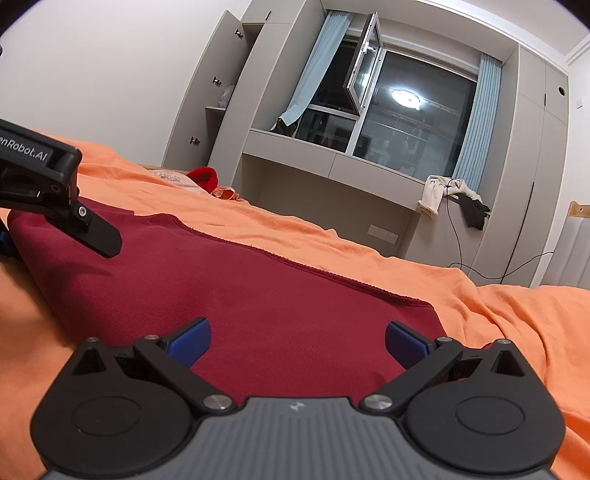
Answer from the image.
lens-to-spot at 464,89 distance	2.06 m.
the spot at 499,235 camera distance	1.55 m.
the spot at 381,164 camera range	2.47 m.
the spot at 270,201 z distance from camera	2.54 m.
camera depth of the spot at 350,202	2.34 m.
